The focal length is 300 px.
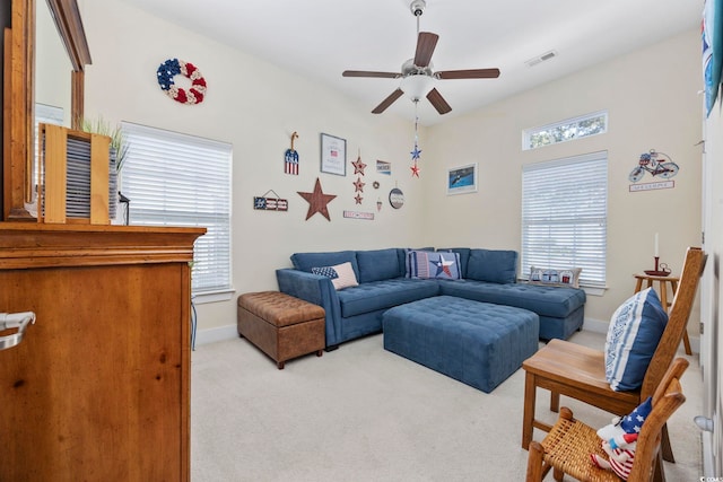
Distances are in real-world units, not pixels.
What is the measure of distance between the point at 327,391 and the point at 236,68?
329 cm

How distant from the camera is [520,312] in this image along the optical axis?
2643 millimetres

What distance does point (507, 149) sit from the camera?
4.17 meters

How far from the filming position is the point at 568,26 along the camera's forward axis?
2734 millimetres

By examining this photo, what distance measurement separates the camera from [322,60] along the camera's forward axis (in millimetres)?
3334

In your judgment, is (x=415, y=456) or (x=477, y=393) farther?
(x=477, y=393)

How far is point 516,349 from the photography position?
234 centimetres

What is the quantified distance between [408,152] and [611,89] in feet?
8.67

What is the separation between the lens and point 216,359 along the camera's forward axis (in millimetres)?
2633

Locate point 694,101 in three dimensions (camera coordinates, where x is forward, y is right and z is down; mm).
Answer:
(2814, 3151, -1327)

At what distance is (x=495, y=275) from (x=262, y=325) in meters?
2.95

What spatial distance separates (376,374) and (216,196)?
235 centimetres

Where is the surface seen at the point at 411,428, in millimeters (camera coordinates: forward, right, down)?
(1706, 289, 1076)

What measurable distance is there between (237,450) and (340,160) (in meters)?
3.37

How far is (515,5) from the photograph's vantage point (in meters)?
2.48

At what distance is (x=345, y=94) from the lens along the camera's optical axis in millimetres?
4090

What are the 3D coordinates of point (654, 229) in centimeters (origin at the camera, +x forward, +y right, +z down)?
(304, 300, -12)

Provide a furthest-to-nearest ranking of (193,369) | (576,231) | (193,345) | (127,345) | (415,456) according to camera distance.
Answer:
(576,231) → (193,345) → (193,369) → (415,456) → (127,345)

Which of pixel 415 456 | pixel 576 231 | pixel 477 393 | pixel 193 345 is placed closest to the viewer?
pixel 415 456

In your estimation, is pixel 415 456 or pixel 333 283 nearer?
pixel 415 456

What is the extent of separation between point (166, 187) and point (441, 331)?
9.20 ft

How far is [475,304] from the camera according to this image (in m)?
2.93

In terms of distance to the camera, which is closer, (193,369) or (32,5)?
(32,5)
